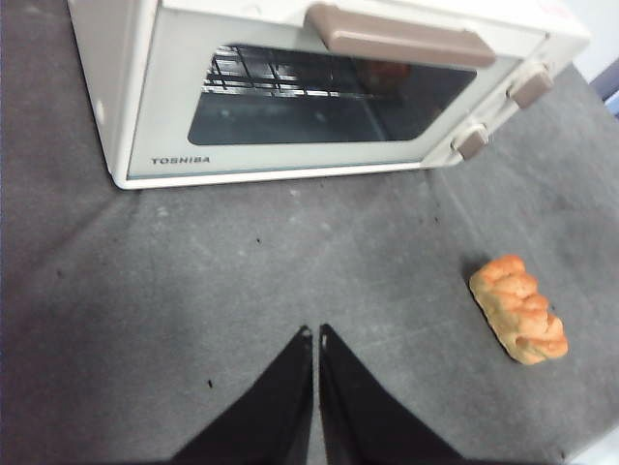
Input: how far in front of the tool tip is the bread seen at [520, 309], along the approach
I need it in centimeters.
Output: 24.6cm
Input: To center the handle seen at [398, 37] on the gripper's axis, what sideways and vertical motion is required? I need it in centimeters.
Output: 4.5cm right, 8.7cm up
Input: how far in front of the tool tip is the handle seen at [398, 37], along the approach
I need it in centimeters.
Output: 14.8cm
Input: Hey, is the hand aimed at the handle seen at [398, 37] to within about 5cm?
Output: no
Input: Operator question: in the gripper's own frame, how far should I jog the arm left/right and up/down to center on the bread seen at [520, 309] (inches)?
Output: 7.5in right, 5.5in down
